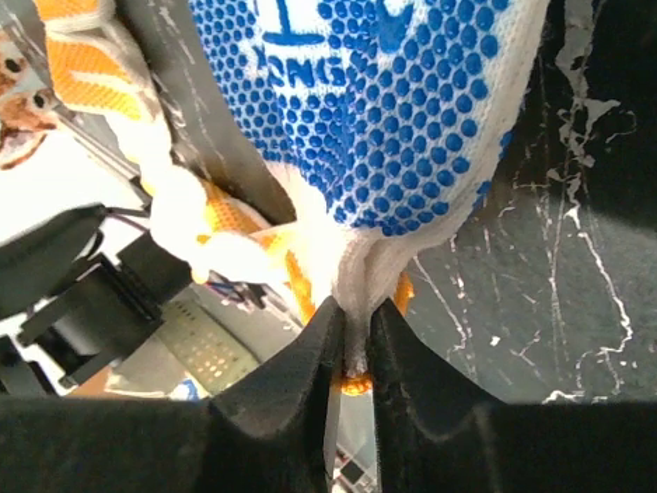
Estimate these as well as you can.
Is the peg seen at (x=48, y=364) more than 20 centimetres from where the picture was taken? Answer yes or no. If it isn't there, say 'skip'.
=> skip
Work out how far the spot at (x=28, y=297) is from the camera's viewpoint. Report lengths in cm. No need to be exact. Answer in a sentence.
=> As far as I can tell, the spot at (x=28, y=297) is 19 centimetres from the camera.
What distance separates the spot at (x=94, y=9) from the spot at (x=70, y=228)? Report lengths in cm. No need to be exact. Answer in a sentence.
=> The actual distance between the spot at (x=94, y=9) and the spot at (x=70, y=228) is close to 15 centimetres.
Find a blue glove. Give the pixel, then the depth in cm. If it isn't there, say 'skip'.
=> (x=384, y=59), 10 centimetres
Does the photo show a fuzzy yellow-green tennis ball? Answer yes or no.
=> No.
